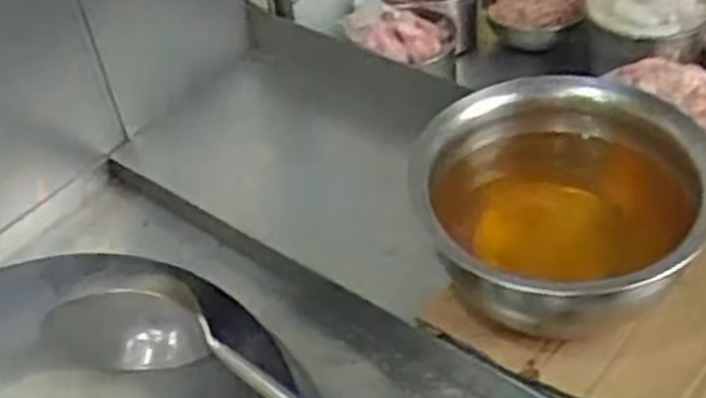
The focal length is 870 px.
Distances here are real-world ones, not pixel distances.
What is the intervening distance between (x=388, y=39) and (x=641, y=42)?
345mm

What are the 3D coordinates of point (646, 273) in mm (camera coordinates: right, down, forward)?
(251, 63, 740)

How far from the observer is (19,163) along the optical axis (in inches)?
43.44

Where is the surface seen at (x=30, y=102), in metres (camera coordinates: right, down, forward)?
(-0.407, -0.122, 1.100)

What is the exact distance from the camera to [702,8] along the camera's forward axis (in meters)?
1.174

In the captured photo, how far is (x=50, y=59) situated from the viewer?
109.2 centimetres

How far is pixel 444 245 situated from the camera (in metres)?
0.795

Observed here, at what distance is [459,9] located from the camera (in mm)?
1260

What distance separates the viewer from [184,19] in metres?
1.193

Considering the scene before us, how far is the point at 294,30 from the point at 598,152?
20.33 inches

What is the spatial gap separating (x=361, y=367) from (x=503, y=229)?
0.218 metres

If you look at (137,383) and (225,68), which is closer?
(137,383)

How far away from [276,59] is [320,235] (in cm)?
37.0

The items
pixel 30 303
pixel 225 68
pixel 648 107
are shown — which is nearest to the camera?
pixel 30 303

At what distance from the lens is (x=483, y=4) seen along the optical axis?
128.8 cm

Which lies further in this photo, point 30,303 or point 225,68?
point 225,68

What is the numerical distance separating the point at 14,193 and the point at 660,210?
0.771m

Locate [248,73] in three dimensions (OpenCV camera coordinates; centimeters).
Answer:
(-15.4, -18.4, 127.4)

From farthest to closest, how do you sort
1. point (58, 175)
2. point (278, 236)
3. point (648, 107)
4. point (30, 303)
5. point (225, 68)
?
1. point (225, 68)
2. point (58, 175)
3. point (278, 236)
4. point (648, 107)
5. point (30, 303)

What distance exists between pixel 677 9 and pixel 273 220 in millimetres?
617

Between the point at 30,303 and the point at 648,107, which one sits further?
the point at 648,107

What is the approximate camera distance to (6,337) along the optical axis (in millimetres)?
790

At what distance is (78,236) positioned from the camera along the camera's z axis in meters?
1.139
